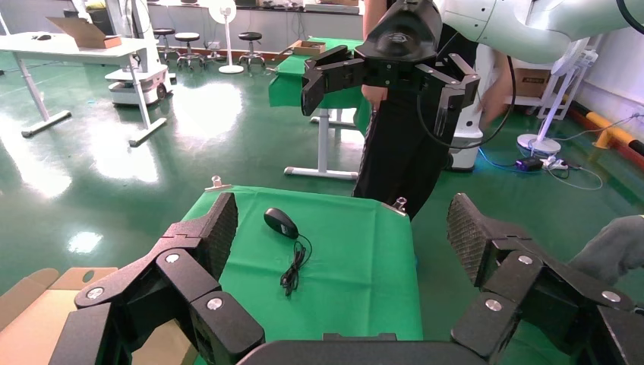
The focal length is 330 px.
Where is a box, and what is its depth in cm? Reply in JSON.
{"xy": [90, 38], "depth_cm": 227.8}
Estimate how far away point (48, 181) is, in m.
2.188
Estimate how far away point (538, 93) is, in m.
3.273
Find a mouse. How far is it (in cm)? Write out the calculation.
Pixel: (278, 220)
Edges: (265, 211), (298, 236)
Apparent size = √((298 − 265)² + (236 − 211)²) = 41 px
True size ≈ 10.0 cm
Depth = focal length × true size ÷ apparent size = 330 × 10.0 ÷ 41 = 80.5 cm
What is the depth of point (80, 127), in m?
2.839
